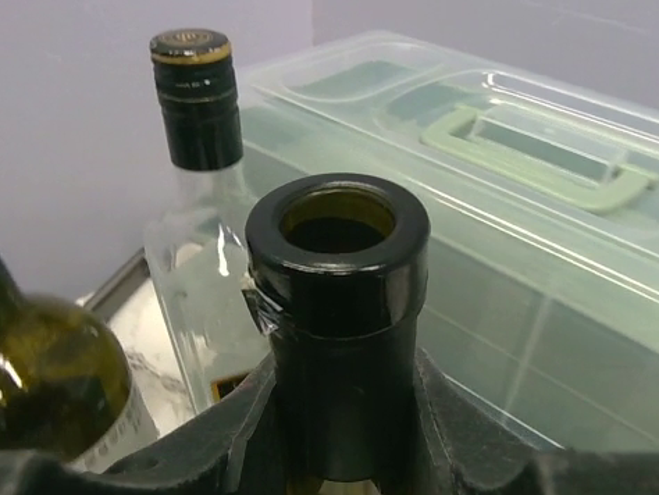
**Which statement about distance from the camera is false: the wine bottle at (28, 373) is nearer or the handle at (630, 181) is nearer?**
The handle is nearer

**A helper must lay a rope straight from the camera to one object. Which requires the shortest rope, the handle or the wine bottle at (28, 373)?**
The wine bottle

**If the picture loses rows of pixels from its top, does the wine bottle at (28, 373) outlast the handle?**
Yes

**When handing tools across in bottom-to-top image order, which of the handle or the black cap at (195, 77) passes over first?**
The handle

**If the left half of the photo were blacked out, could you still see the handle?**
Yes

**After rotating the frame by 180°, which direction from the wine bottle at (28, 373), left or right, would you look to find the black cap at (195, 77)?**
Left

